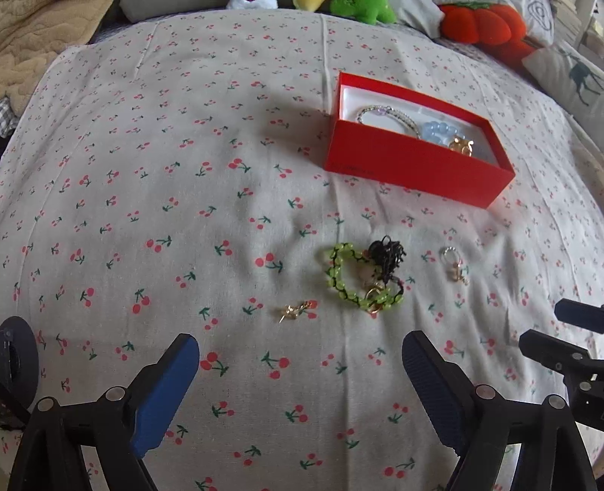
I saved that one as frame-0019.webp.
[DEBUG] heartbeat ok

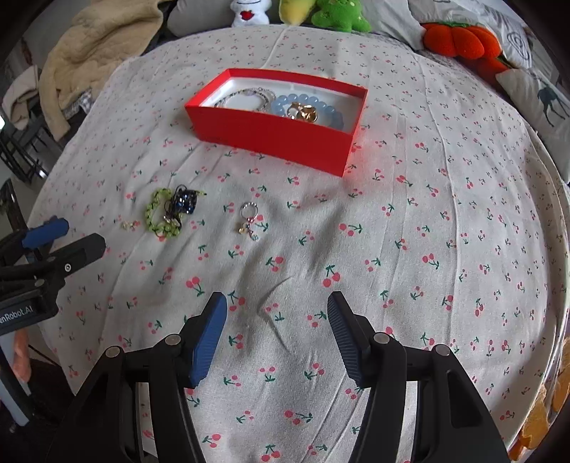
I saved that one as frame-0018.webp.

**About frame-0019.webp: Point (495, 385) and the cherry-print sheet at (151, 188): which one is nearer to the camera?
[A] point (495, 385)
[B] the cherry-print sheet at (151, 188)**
A

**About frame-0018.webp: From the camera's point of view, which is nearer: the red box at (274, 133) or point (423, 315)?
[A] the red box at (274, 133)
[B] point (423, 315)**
B

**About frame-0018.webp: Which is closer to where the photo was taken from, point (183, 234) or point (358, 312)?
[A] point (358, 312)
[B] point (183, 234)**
A

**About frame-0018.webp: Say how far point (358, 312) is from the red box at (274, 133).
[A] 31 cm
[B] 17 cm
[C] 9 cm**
B

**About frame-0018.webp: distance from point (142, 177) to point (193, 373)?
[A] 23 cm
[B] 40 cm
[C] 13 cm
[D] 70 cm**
A

